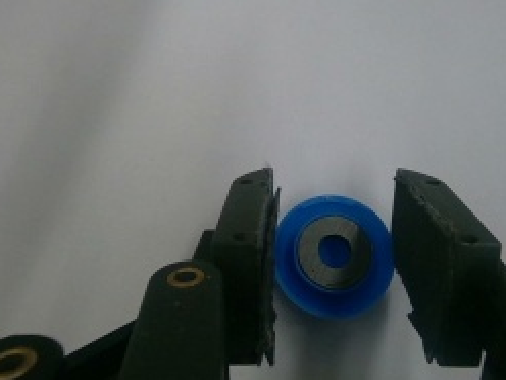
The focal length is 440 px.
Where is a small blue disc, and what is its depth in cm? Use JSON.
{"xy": [333, 242], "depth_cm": 9.1}
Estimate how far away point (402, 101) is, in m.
0.140
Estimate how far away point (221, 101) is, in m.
0.137
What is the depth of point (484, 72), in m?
0.146
